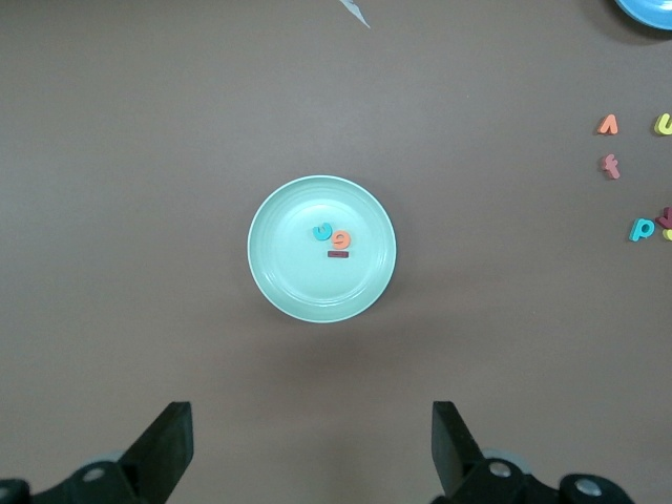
The camera sees the green plate at (286, 263) at a depth of 559 mm.
The camera sees the spot at (18, 99) at a depth of 541 mm.
The camera sees the spot at (393, 312) at a depth of 576 mm.
The camera sees the spot at (238, 242) at a depth of 565 mm.
The camera sees the spot at (318, 300) at a depth of 564 mm.
